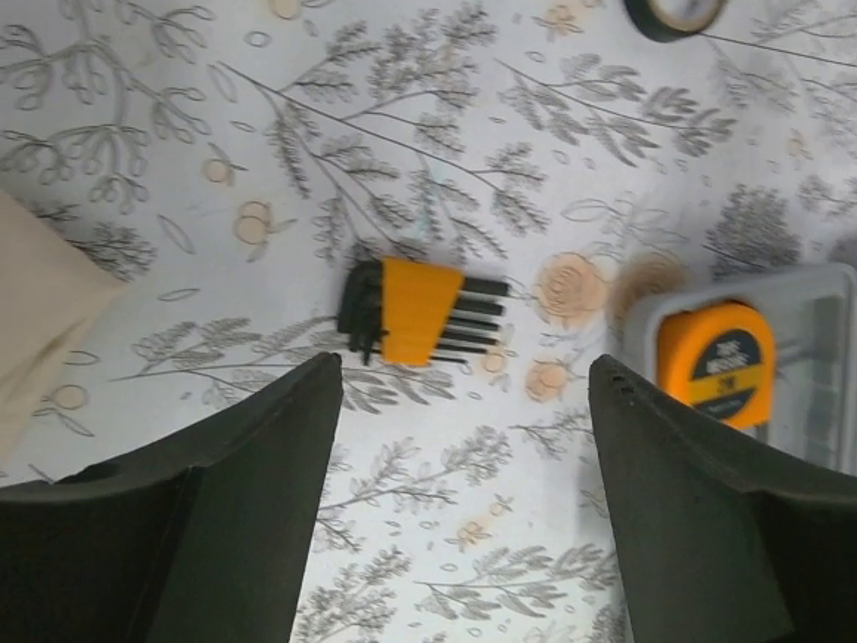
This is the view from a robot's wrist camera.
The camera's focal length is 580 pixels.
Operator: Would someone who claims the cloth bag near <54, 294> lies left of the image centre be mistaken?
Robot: No
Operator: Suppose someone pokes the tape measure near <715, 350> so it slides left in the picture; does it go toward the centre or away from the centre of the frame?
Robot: Toward the centre
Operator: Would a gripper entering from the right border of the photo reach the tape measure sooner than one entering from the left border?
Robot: Yes
